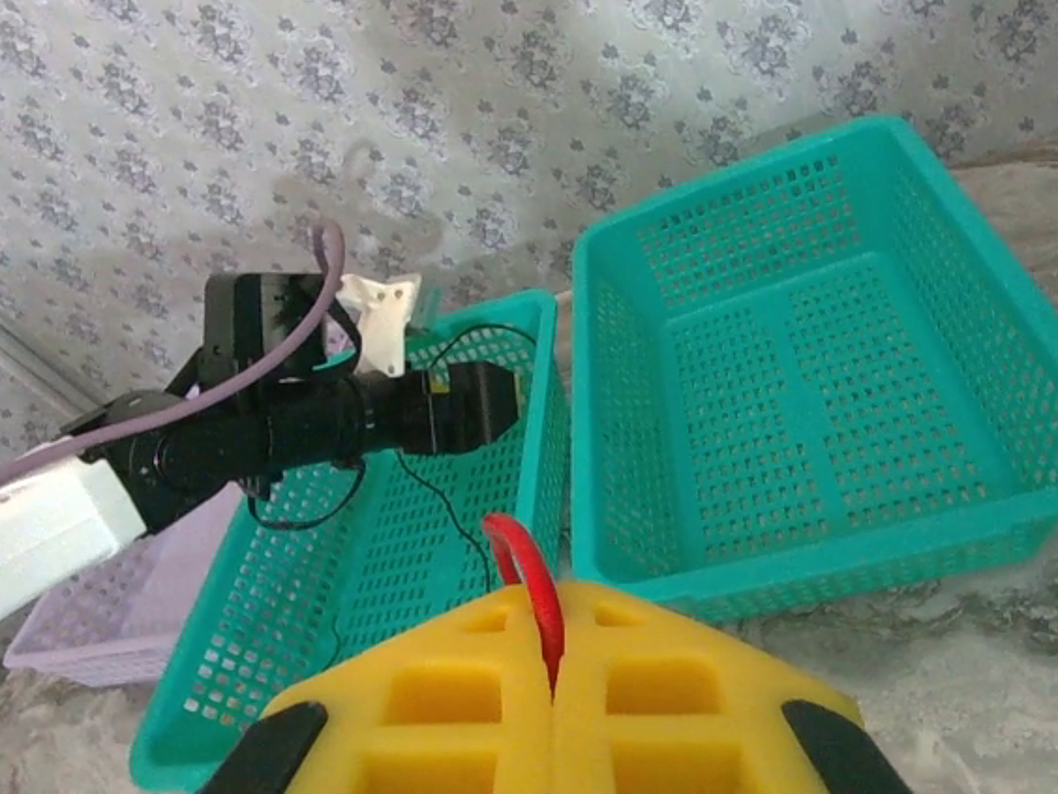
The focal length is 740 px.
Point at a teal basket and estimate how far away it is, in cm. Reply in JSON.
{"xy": [835, 400], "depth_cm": 50.6}
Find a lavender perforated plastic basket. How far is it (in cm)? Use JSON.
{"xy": [115, 624], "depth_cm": 68.8}
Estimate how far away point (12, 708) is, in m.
0.686
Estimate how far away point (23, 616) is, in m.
0.804
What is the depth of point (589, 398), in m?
0.467
